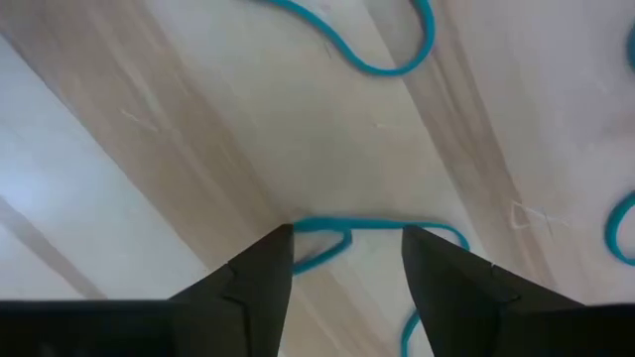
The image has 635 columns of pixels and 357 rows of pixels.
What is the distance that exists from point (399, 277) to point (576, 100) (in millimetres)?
88

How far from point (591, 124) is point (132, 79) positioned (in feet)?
0.50

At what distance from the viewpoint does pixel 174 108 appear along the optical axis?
0.10 m

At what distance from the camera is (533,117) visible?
109 millimetres

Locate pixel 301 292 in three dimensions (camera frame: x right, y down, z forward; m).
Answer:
(-0.007, 0.043, 0.125)

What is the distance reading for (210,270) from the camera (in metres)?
0.12

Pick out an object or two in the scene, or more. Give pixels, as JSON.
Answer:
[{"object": "teal rubber band", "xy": [372, 223]}]

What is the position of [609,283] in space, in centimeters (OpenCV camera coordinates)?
(12.5, 4.4, 13.7)

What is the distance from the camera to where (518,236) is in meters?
0.12

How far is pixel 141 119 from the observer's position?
0.10 meters

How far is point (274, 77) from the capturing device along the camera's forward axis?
0.10m

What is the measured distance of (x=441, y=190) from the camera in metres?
0.12

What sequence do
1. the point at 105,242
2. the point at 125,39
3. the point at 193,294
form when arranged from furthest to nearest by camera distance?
the point at 105,242 > the point at 125,39 > the point at 193,294

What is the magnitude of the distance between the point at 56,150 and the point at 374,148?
3.97 inches

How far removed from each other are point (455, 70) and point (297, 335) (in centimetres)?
11.6

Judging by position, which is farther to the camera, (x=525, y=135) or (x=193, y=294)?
(x=525, y=135)

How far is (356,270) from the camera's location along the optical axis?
0.12m

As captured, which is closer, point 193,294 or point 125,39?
point 193,294
